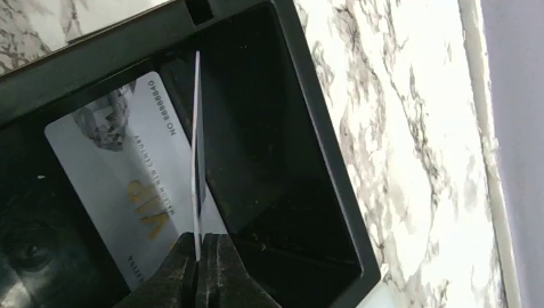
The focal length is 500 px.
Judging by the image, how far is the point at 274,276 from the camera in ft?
0.643

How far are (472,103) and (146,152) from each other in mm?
282

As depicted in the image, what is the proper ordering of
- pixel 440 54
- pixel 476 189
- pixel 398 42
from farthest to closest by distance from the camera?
pixel 476 189 > pixel 440 54 > pixel 398 42

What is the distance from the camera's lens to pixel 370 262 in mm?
182

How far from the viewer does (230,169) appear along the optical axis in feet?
0.672

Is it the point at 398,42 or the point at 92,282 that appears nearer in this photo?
the point at 92,282

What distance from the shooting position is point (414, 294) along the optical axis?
350mm

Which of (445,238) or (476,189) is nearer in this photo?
(445,238)

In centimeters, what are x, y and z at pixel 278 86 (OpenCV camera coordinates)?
(0.2, -2.2, 16.2)

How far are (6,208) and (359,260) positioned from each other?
128 mm

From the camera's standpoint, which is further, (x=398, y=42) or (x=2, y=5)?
(x=398, y=42)

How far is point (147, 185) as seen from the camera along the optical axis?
20.3 centimetres

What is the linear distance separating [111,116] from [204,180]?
52mm

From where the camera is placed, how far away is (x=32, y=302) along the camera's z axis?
17.4 cm

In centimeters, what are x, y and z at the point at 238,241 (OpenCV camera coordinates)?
(-1.6, 4.0, 22.6)

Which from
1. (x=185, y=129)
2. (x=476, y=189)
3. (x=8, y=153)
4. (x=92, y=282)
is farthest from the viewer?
(x=476, y=189)

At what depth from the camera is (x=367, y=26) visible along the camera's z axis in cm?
30.4

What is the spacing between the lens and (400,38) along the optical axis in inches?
12.85

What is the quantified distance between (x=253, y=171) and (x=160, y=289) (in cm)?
10.4

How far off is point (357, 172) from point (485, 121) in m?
0.166

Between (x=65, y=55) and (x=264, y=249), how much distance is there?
131 millimetres

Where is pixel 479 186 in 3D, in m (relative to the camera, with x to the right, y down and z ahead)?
(0.164, 0.027, 0.407)

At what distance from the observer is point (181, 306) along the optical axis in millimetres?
87
